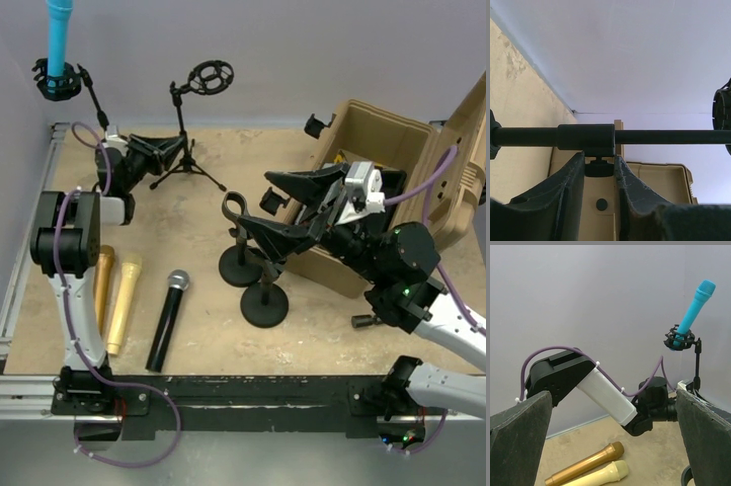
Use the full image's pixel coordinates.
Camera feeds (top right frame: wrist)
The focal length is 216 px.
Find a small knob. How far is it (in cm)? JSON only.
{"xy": [598, 168], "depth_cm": 13.9}
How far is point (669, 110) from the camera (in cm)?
87.0
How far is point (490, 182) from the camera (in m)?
0.271
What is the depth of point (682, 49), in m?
0.412
